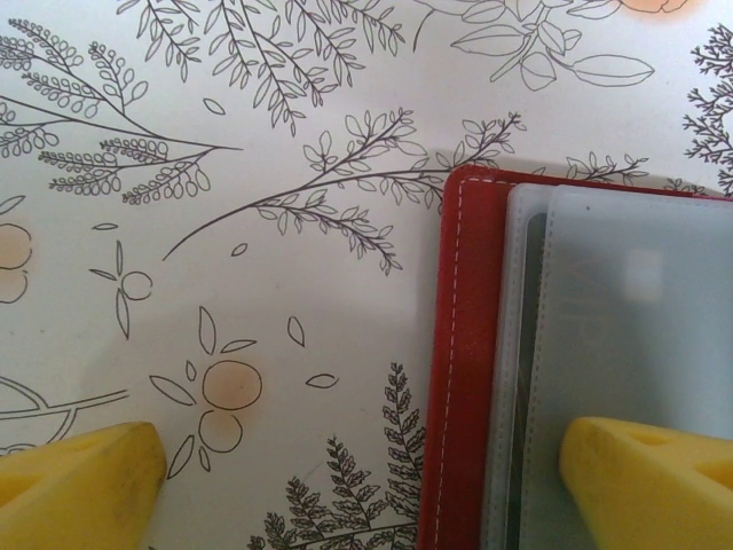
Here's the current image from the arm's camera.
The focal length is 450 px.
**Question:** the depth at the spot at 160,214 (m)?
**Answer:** It's about 0.100 metres away.

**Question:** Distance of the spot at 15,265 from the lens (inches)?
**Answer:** That's 3.8 inches.

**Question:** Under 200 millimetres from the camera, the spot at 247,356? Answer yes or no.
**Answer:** Yes

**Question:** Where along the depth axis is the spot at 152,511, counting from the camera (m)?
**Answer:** About 0.094 metres.

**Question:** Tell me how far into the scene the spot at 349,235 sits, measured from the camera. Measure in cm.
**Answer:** Roughly 10.2 centimetres.

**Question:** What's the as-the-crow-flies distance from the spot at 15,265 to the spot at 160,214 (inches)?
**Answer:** Just about 1.3 inches.

